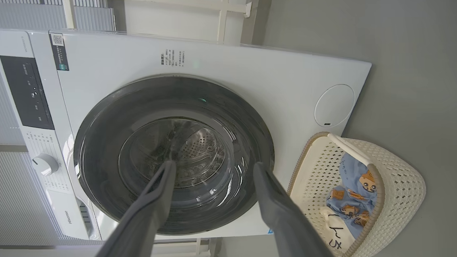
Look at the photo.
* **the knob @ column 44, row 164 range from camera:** 44.9 cm
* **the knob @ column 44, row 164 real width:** 5.1 cm
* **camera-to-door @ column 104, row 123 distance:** 38.7 cm
